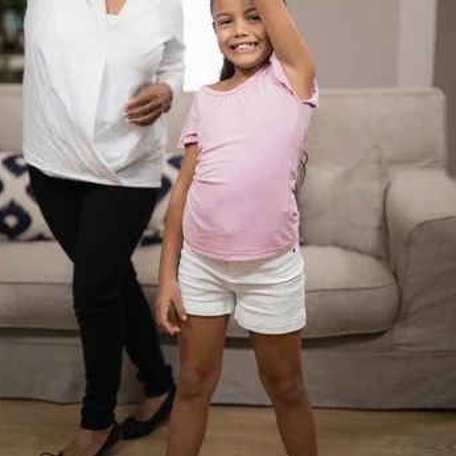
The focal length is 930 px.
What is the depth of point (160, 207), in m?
2.81
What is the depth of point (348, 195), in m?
2.78
